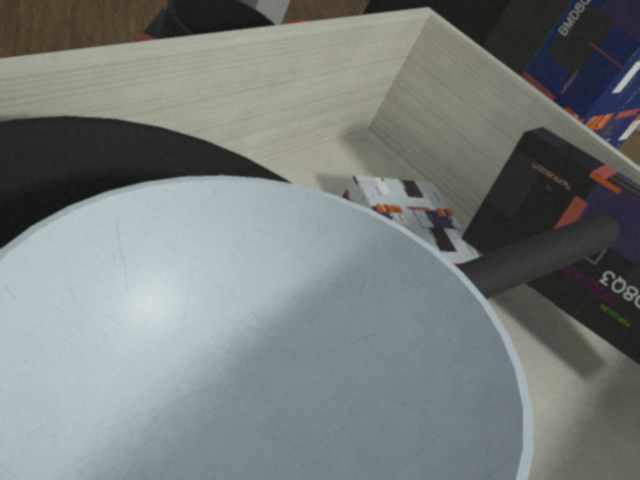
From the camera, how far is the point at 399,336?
0.874ft

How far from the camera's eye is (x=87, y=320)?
0.25 metres

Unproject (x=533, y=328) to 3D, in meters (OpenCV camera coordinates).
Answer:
(0.157, 0.065, 0.499)

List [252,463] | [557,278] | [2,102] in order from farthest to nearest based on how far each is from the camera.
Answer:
[557,278]
[2,102]
[252,463]

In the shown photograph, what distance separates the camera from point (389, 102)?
1.921 feet

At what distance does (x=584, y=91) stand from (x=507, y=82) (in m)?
0.06

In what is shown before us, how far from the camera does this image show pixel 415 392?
25.6 cm

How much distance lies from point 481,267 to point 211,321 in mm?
142

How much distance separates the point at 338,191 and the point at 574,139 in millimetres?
178

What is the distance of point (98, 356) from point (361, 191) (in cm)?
27.2

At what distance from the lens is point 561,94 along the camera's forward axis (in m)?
0.51

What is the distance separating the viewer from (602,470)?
424mm

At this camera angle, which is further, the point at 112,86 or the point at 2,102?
the point at 112,86

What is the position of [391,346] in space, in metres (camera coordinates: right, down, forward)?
(0.028, 0.042, 0.268)

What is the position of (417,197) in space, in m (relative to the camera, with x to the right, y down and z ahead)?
(0.073, -0.032, 0.509)

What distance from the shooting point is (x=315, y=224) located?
276mm

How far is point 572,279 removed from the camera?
45.2cm

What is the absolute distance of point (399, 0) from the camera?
2317 mm

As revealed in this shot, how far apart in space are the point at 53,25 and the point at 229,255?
1.78m

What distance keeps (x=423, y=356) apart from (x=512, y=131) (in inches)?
12.46

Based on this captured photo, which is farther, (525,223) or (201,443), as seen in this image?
(525,223)

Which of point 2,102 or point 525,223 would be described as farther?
point 525,223

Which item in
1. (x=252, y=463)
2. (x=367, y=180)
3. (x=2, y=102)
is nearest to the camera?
(x=252, y=463)
